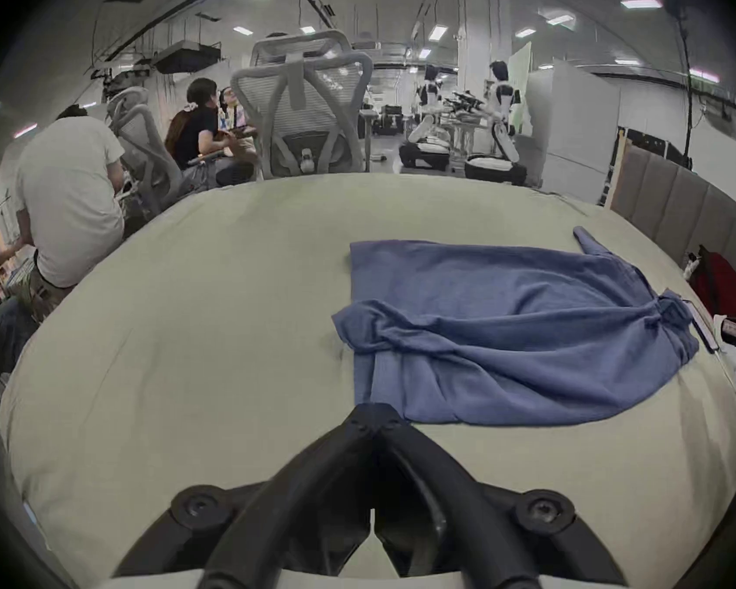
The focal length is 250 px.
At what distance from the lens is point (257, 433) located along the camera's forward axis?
170 mm

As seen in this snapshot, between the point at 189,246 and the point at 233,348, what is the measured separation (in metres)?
0.364

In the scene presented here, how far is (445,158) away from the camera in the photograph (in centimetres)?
298.9

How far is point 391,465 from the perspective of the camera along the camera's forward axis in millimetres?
76

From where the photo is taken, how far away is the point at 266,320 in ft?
0.895

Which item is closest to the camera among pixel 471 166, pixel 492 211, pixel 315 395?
pixel 315 395

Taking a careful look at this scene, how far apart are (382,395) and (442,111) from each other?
3580 millimetres

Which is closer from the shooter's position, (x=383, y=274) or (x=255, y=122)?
(x=383, y=274)

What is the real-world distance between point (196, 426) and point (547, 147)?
11.028 feet

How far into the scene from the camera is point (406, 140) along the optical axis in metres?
3.112

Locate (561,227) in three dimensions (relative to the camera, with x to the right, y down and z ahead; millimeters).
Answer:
(496, -177, 498)

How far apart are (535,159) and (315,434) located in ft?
11.399

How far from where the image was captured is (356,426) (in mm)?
87

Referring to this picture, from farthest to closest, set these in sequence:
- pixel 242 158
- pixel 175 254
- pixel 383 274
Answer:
pixel 242 158 > pixel 175 254 > pixel 383 274

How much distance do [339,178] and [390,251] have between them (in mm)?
572

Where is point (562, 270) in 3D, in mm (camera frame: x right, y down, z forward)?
(316, -41, 324)

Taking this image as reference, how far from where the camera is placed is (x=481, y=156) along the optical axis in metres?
2.404

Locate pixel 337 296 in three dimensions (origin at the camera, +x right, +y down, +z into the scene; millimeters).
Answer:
(-37, 3, 301)

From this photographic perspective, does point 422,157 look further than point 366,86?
Yes

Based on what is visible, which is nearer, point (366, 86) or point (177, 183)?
point (366, 86)

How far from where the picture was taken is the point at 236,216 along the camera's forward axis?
1.843ft

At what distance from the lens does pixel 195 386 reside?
0.656 feet

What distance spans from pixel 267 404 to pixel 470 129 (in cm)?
386.4
